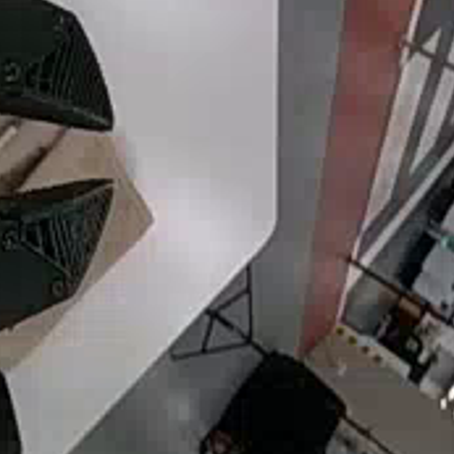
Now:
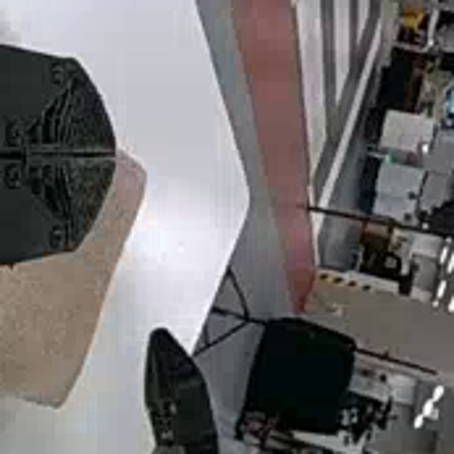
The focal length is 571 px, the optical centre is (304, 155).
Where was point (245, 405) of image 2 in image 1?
[218, 424]
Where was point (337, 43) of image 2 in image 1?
[431, 115]
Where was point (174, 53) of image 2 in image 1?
[242, 75]
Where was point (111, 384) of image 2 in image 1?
[83, 339]
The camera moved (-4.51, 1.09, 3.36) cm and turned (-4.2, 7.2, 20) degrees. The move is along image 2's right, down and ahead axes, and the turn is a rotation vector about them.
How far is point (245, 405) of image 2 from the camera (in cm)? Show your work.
Match in image 1: (218, 424)
Lens distortion: small
Corrected for the turn = (218, 424) rotated by (4.2, -7.2, -20) degrees = (238, 404)
Parallax in x = 238 - 245 = -7 px, too small to triangulate
Estimated depth: about 447.2 cm
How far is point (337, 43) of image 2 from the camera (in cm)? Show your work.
Match in image 1: (431, 115)
Lens distortion: small
Corrected for the turn = (431, 115) rotated by (4.2, -7.2, -20) degrees = (331, 46)
Parallax in x = 331 - 337 = -6 px, too small to triangulate
Estimated depth: about 520.9 cm
